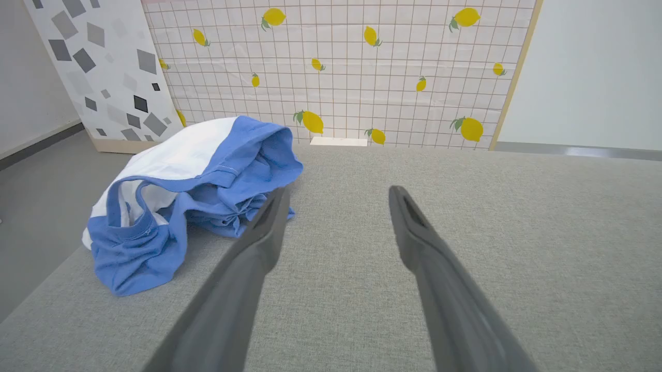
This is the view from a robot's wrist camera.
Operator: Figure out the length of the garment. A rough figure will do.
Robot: 26 cm.
